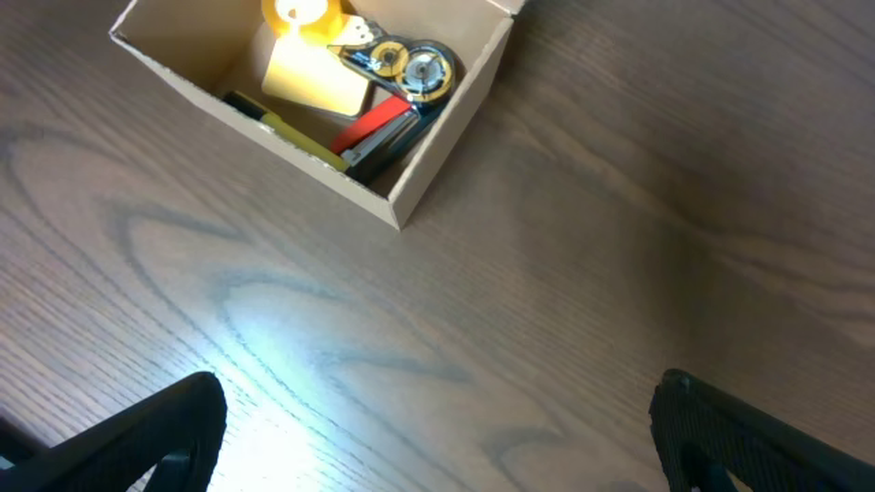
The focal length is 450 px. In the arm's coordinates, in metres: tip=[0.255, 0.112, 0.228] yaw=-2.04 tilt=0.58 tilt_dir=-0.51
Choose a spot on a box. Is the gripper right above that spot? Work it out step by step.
Box: pixel (196, 38)
Where the gripper would land: (424, 340)
Error right in the picture ≈ -0.158 m
Error up in the picture ≈ 0.200 m
Picture right, in the arm's axes = (cos(yaw), sin(yaw)) = (cos(-2.04), sin(-2.04)) = (-0.452, -0.892)
Picture up, in the arm's axes = (-sin(yaw), cos(yaw)) = (0.892, -0.452)
Move = error right · picture right + error up · picture up = -0.158 · (-0.452, -0.892) + 0.200 · (0.892, -0.452) = (0.250, 0.051) m
New position = tip + move = (0.255, 0.112) + (0.250, 0.051) = (0.505, 0.163) m
Distance to move = √(0.250² + 0.051²) = 0.255 m
Lined up (within 0.02 m)? 0.255 ≥ 0.02, so no
